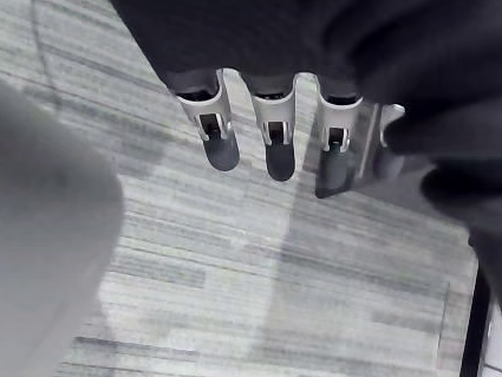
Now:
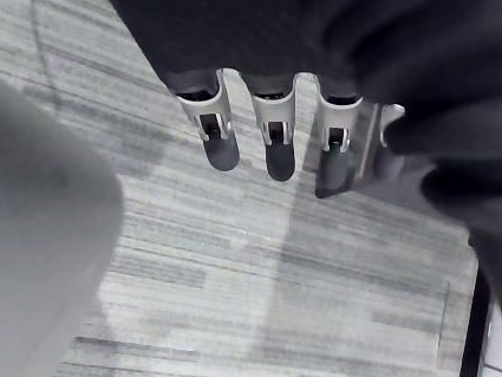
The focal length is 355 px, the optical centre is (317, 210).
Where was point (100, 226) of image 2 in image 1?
on the gripper
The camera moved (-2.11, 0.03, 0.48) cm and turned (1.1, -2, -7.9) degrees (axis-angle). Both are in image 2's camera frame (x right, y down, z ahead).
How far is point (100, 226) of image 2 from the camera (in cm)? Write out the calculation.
Match in image 1: it moves with the camera, so can't triangulate
Depth ≈ 6.1 cm
